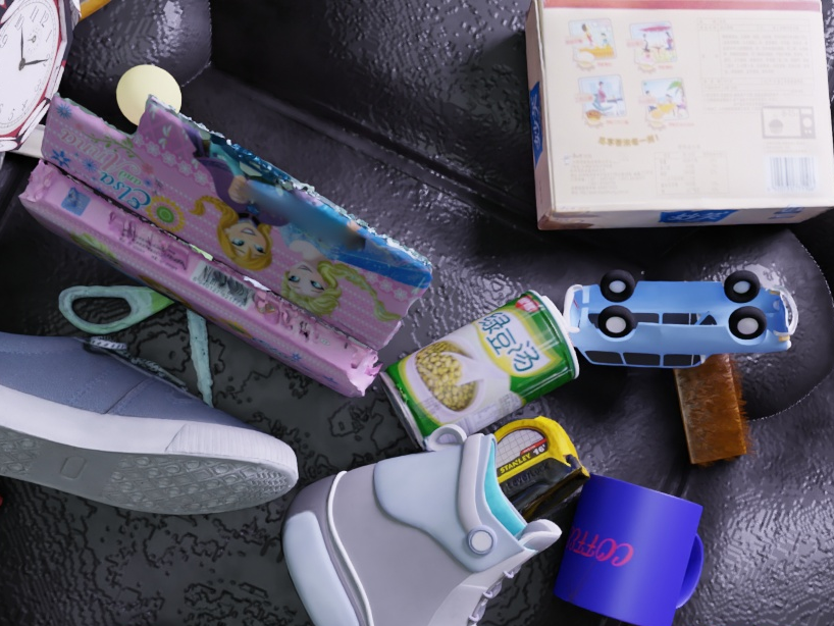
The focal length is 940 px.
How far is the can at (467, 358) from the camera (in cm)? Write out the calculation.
Edge pixels: (397, 413), (565, 324)
Physical size across the view ≈ 12.7 cm
Size in pixels = √((565 - 397)² + (413 - 324)²) = 190 px
Depth = focal length × physical size / size in pixels = 940 × 12.7 / 190 = 62.8 cm
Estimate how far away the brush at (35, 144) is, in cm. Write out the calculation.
Edge pixels: (13, 152), (311, 187)
Physical size across the view ≈ 19.8 cm
Size in pixels = √((311 - 13)² + (187 - 152)²) = 300 px
Depth = focal length × physical size / size in pixels = 940 × 19.8 / 300 = 62.0 cm
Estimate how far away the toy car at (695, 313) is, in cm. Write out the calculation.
Edge pixels: (565, 319), (798, 319)
Physical size across the view ≈ 15.8 cm
Size in pixels = 798 - 565 = 233 px
Depth = focal length × physical size / size in pixels = 940 × 15.8 / 233 = 63.7 cm
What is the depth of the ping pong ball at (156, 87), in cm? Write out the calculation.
Edge pixels: (117, 105), (178, 83)
Physical size across the view ≈ 4.2 cm
Size in pixels = √((178 - 117)² + (105 - 83)²) = 65 px
Depth = focal length × physical size / size in pixels = 940 × 4.2 / 65 = 60.7 cm
